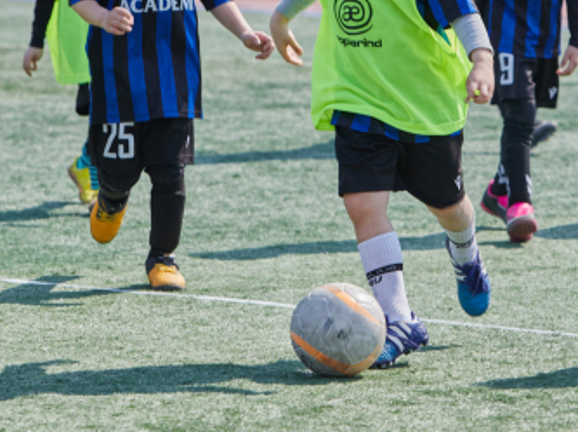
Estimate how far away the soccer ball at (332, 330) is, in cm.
774.2
